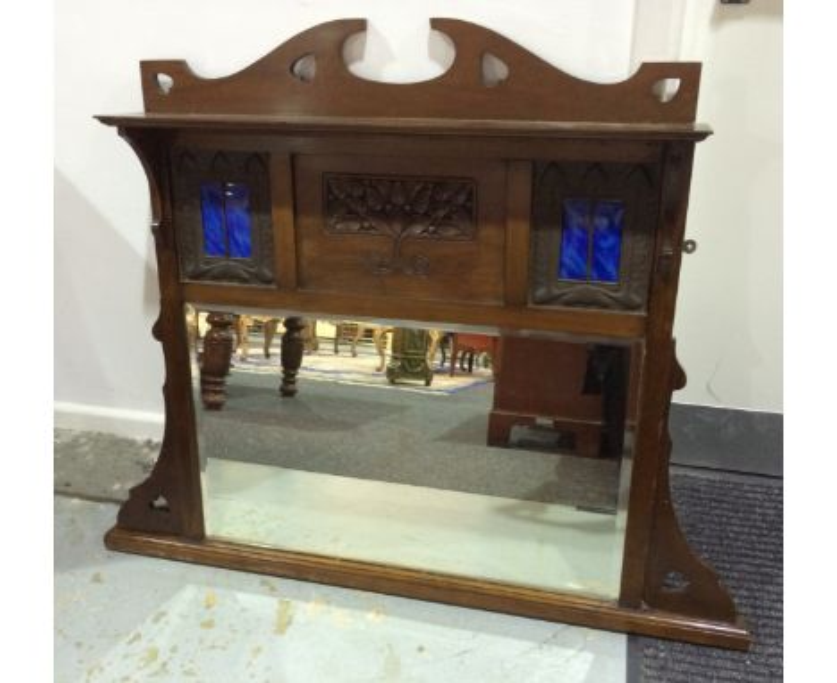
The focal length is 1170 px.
Along the camera's viewing axis, the pediment scroll top located at x=442, y=93 is 2.12 m out.
The camera depth at the mahogany wooden frame located at x=431, y=143 is 2.09 m.
From where the picture was taken, point x=741, y=496 is about 2.71 m away.
The mirror glass located at x=415, y=446 sits 2.47 m from the camera.
From the lens, the overmantle mirror located at x=421, y=288 is about 2.18 m away.
Straight-line distance, the mirror glass located at x=415, y=446 to the mahogany wooden frame located at x=431, y=143: 0.69 m.
From the look of it, point x=213, y=317 is 2.36 m from the camera.
Going straight from the pediment scroll top located at x=442, y=93 to the overmantle mirror located at x=421, y=288 covers 0.36 m.
